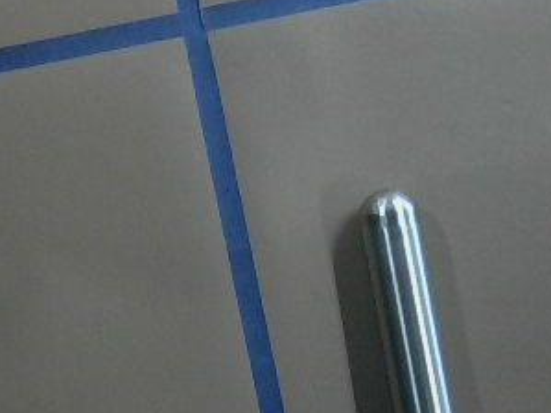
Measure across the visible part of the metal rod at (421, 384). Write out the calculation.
Actual size ≈ 1.9 cm
Endpoints: (399, 389), (446, 380)
Size in the image = √((446 - 399)² + (389 - 380)²) = 48 px
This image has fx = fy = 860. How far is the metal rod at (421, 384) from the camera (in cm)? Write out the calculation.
Distance = focal length × actual size / size in the image = 860 × 1.9 / 48 = 34.0 cm
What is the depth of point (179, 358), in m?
0.346
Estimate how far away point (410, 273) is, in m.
0.333
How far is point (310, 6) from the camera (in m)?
0.349
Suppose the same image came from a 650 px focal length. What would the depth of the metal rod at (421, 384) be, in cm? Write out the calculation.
Distance = focal length × actual size / size in the image = 650 × 1.9 / 48 = 25.7 cm
